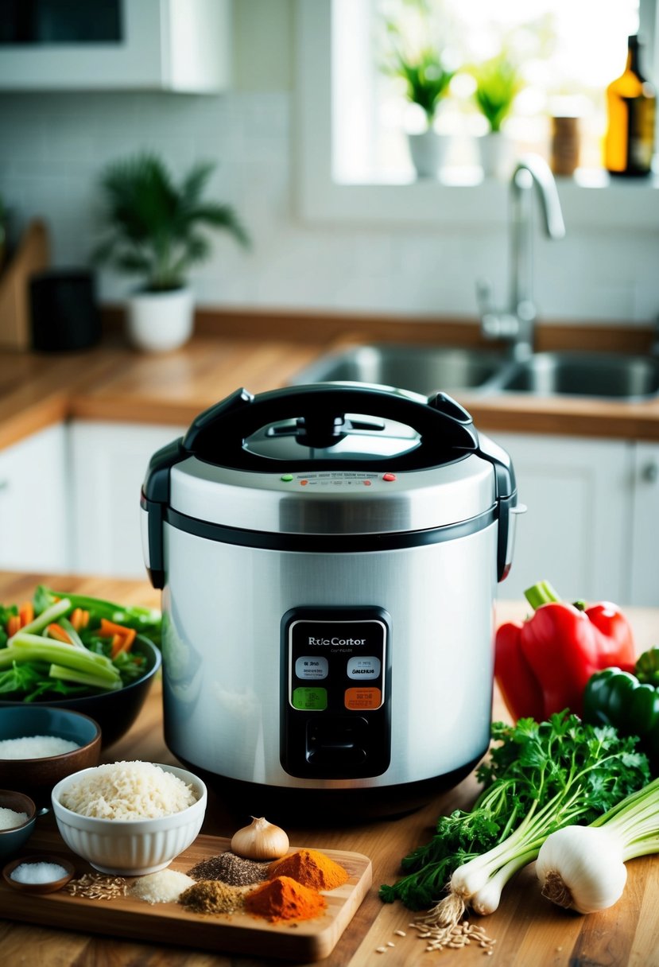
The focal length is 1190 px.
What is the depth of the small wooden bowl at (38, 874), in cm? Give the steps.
Edge pixels: (1, 874), (74, 874)
Physical span ≈ 5.5 cm
Apparent span = 74 − 1 = 73 px
Depth = focal length × physical span ÷ apparent span = 1190 × 5.5 ÷ 73 = 89.7 cm
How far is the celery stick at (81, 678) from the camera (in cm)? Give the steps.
Edge pixels: (49, 670), (122, 685)
Physical span ≈ 7.0 cm
Apparent span = √((122 − 49)² + (685 − 670)²) = 75 px
Depth = focal length × physical span ÷ apparent span = 1190 × 7.0 ÷ 75 = 111.1 cm
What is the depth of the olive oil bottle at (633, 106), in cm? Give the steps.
Edge pixels: (634, 34), (628, 176)
Physical span ≈ 32.8 cm
Apparent span = √((634 − 628)² + (176 − 34)²) = 142 px
Depth = focal length × physical span ÷ apparent span = 1190 × 32.8 ÷ 142 = 274.9 cm
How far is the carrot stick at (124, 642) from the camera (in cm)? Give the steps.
Edge pixels: (128, 628), (114, 659)
Physical span ≈ 3.5 cm
Apparent span = √((128 − 114)² + (659 − 628)²) = 34 px
Depth = focal length × physical span ÷ apparent span = 1190 × 3.5 ÷ 34 = 122.5 cm
